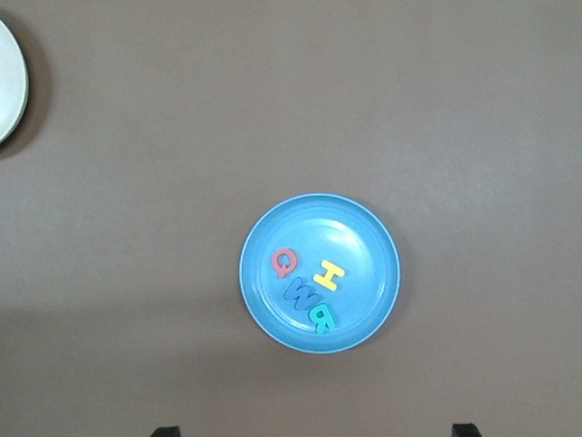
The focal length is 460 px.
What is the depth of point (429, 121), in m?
0.57
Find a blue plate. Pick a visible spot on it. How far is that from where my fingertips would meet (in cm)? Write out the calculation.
Where the fingertips would meet: at (318, 431), depth ≈ 16.4 cm
Blue plate: at (320, 273), depth ≈ 58.2 cm
Forward = object depth − fingertip depth = 58.2 − 16.4 = 41.8 cm
Right of the fingertips ≈ -2.5 cm
Down from the fingertips ≈ -4.8 cm
Total distance = √(forward² + right² + down²) = √(41.8² + (-2.5)² + (-4.8)²) = 42.1 cm
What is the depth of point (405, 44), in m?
0.56
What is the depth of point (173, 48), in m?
0.57
